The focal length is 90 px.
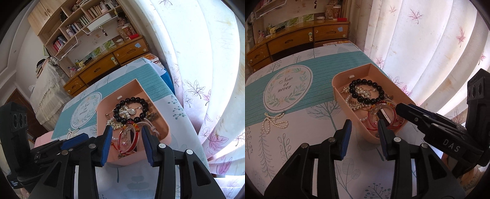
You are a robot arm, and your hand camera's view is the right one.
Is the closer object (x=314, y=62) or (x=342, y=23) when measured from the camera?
(x=314, y=62)

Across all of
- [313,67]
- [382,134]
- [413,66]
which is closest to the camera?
[382,134]

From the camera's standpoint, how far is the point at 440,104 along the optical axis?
234 millimetres

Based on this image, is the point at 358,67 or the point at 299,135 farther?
the point at 358,67

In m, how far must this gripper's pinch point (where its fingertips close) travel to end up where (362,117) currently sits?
0.072

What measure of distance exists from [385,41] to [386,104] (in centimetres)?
43.2

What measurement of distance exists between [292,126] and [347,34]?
3.034 ft

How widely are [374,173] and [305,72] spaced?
1.121 feet

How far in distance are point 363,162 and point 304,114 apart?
6.49 inches

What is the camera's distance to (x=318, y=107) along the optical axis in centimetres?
20.1

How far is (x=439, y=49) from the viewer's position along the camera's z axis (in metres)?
0.203

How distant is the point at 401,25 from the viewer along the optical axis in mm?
290

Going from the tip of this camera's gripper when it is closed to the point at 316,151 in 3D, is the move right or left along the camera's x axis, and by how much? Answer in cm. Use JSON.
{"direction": "left", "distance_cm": 4.2}

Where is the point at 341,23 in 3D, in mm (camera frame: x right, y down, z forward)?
(-225, -669, 666)

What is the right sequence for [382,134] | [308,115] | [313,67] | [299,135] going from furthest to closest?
1. [313,67]
2. [308,115]
3. [299,135]
4. [382,134]

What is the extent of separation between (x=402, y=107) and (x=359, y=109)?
107mm

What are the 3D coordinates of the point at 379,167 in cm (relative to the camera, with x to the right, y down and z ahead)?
(2.7, 13.8, 14.1)

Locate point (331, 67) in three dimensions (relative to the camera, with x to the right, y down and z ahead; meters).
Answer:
(-0.114, -0.097, 0.298)

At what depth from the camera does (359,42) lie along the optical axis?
2.471ft

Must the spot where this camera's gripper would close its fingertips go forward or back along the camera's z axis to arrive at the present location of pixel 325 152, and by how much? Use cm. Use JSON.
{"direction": "back", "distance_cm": 7.2}

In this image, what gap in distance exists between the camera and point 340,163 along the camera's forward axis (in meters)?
0.136

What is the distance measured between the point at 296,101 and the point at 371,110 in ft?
0.623

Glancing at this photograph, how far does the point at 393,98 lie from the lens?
24.1 cm

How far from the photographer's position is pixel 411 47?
0.321m

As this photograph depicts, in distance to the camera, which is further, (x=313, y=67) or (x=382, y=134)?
(x=313, y=67)

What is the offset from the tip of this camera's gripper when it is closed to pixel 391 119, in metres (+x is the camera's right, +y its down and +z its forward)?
(0.055, 0.013, 0.054)

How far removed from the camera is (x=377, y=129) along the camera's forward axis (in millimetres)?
177
